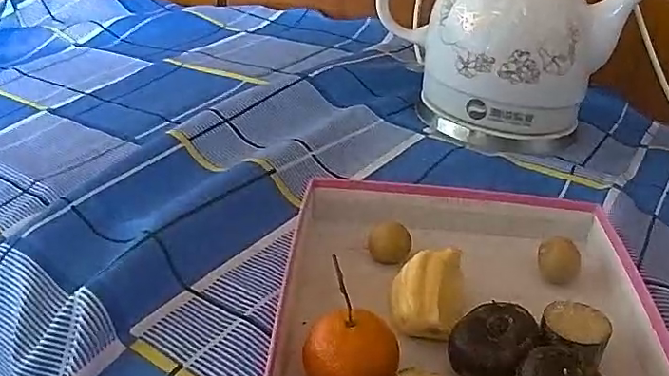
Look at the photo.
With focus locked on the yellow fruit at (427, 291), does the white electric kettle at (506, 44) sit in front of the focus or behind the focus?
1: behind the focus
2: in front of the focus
1

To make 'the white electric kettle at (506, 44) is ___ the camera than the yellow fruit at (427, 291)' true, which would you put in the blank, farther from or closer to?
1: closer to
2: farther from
2

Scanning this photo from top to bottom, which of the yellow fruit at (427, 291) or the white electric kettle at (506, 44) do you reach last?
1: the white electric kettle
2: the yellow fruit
2

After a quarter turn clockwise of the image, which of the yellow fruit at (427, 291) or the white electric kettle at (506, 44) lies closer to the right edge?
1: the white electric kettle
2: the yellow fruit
1

